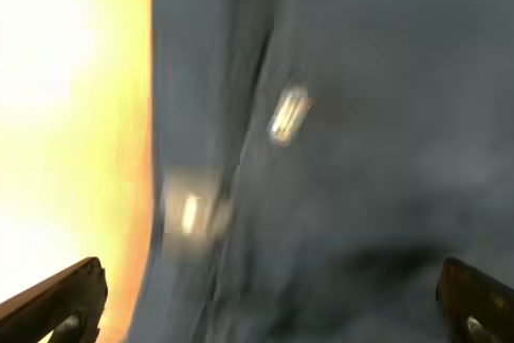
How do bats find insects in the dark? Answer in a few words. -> Mostly by echolocation
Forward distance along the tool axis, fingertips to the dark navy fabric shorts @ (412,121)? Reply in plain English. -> Approximately 5.8 inches.
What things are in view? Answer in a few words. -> Dark fabric, small shiny pieces, a bright glowing area, two gripper fingers
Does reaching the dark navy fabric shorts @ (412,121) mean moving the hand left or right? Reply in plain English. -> Should be right.
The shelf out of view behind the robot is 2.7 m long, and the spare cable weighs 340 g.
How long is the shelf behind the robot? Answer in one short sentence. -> The shelf is 2.7 m long.
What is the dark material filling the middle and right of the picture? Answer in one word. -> Fabric
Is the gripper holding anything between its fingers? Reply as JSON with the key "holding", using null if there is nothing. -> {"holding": null}
